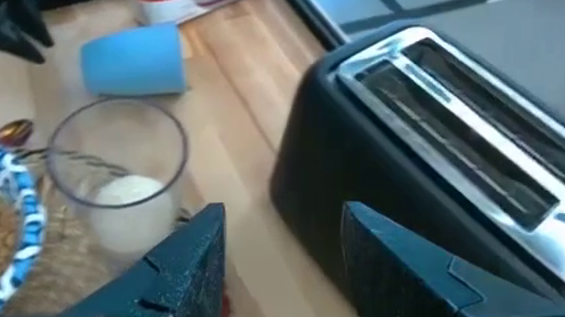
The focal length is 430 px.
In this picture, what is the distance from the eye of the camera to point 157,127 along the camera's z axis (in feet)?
0.983

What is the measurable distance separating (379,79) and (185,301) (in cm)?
25.0

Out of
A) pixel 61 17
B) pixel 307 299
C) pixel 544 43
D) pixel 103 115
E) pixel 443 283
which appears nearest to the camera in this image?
pixel 443 283

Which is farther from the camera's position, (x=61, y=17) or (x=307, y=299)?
(x=61, y=17)

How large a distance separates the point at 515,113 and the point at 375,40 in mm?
102

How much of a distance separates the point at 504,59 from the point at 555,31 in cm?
40.3

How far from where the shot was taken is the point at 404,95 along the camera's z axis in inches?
11.21

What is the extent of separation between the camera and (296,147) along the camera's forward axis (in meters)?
0.332

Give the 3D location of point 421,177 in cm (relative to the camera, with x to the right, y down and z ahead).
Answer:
(7.8, 1.1, 25.1)

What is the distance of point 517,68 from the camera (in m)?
1.968

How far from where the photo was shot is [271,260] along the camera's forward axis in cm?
40.0

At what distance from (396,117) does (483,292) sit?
21.1cm

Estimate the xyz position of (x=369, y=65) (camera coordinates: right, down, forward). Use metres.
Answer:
(0.058, -0.062, 0.294)

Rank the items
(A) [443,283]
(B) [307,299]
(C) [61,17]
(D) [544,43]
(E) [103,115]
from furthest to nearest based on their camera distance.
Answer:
1. (D) [544,43]
2. (C) [61,17]
3. (B) [307,299]
4. (E) [103,115]
5. (A) [443,283]

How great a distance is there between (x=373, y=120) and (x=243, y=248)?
0.194m

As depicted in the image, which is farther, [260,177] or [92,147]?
[260,177]

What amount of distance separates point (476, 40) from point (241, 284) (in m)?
2.009

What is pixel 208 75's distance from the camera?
20.39 inches

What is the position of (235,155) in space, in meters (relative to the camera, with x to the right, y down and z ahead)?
(-0.051, -0.004, 0.459)

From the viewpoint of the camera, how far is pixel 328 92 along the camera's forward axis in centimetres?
28.1

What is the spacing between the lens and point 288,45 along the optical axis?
22.33 inches

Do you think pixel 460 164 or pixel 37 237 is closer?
pixel 460 164

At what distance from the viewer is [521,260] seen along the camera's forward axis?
0.751 ft
